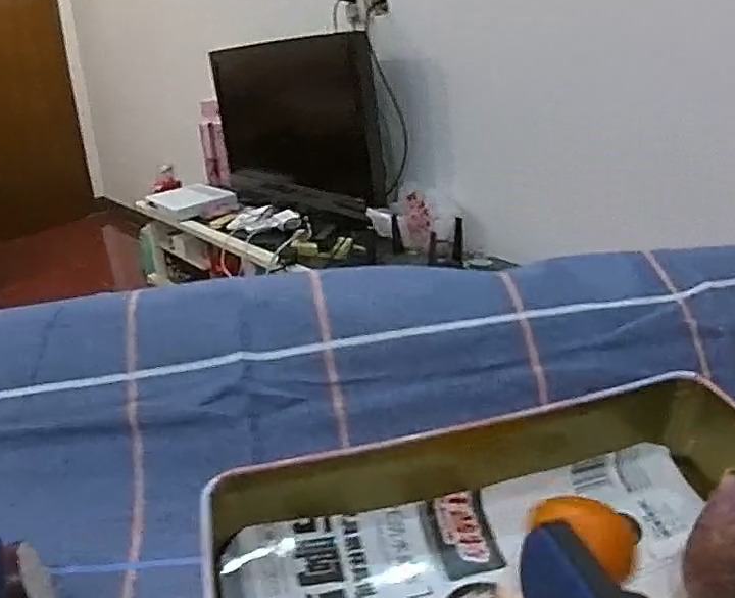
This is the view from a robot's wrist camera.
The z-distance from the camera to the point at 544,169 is one hundred thirty centimetres.
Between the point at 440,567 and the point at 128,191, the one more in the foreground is the point at 440,567.
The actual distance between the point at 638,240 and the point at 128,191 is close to three hundred twenty-eight centimetres.
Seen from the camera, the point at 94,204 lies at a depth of four hundred seventeen centimetres.
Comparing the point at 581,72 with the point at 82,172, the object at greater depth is the point at 82,172.
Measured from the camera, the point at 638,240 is one hundred sixteen centimetres away.
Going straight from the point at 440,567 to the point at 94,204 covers four hundred forty-nine centimetres.
